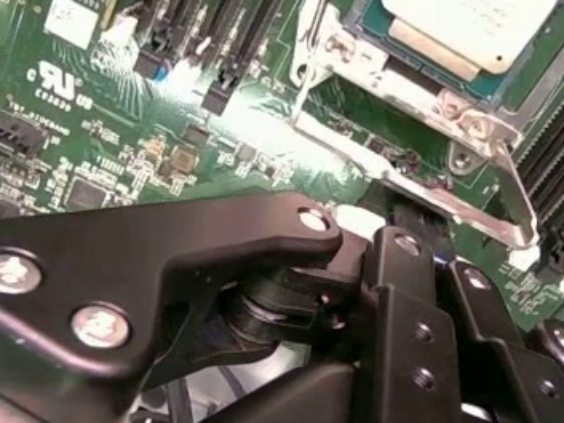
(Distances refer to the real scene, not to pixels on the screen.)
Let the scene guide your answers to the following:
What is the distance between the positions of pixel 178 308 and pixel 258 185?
0.369 feet

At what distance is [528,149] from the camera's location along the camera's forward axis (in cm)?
19.0

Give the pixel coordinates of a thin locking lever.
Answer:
(345, 147)

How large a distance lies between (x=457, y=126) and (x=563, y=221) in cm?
4.9

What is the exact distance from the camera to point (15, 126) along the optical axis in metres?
0.203

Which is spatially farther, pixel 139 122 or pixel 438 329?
pixel 139 122

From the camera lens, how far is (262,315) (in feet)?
0.375

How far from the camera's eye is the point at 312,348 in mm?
121

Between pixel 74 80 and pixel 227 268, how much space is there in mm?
124

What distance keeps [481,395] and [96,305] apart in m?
0.061

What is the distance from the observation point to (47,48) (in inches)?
7.79

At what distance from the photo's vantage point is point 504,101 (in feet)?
0.605

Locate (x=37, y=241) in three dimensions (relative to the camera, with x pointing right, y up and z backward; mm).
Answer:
(-30, -4, -81)

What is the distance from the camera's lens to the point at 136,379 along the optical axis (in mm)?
72

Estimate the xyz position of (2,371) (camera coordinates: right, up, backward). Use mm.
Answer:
(-29, -17, -70)

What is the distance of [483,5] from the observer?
6.58 inches

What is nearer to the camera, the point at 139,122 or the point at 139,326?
the point at 139,326

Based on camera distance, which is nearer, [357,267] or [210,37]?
[357,267]
